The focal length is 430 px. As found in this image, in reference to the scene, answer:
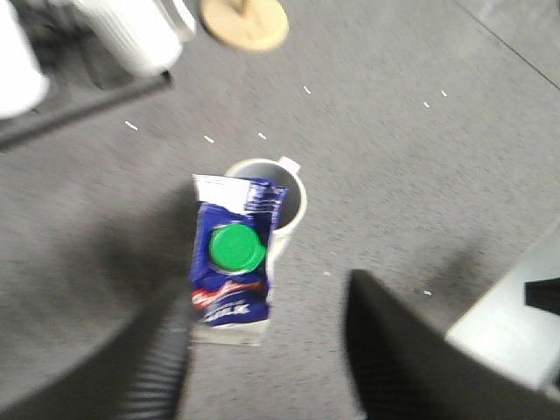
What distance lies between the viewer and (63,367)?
1.335ft

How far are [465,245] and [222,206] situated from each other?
0.358 meters

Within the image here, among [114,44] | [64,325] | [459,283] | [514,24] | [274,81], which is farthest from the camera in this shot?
[514,24]

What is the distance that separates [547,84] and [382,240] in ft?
1.449

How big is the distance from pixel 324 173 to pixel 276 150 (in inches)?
2.83

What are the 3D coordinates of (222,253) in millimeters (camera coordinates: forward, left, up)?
(285, 39, -42)

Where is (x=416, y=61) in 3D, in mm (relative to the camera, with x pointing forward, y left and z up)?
(690, -218, 206)

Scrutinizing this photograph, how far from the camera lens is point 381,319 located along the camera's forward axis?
0.090m

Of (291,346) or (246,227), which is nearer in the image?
(246,227)

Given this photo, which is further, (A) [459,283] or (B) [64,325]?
(A) [459,283]

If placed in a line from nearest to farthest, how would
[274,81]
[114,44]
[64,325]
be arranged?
[64,325] < [114,44] < [274,81]

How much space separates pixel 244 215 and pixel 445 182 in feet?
1.214

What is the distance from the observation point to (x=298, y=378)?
17.14 inches

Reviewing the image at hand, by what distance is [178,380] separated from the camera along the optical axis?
0.314 ft

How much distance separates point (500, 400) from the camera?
64mm

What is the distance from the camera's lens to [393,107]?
25.02 inches

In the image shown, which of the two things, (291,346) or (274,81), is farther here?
(274,81)

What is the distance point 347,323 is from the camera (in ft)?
0.367

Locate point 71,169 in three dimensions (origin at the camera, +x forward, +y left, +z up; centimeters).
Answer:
(51.0, 24.7, 2.5)

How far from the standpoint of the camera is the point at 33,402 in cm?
6.7

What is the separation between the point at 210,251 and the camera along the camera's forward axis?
0.288 meters

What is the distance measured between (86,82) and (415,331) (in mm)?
585

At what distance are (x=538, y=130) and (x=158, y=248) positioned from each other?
1.899ft
